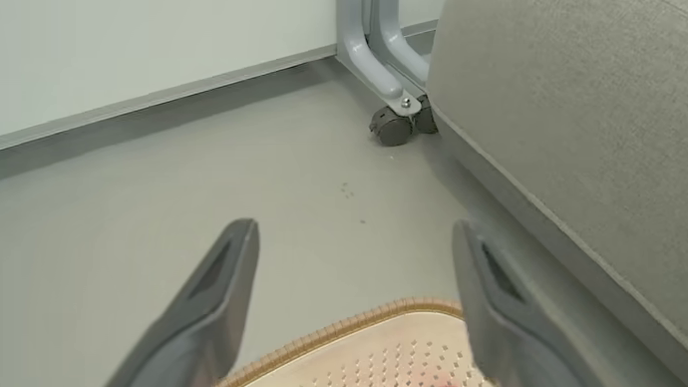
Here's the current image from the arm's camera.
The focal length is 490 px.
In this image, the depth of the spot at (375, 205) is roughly sixty-six centimetres.
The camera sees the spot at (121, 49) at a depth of sixty-four centimetres.
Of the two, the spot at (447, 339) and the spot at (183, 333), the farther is the spot at (447, 339).
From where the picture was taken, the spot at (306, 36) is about seventy-seven centimetres away.
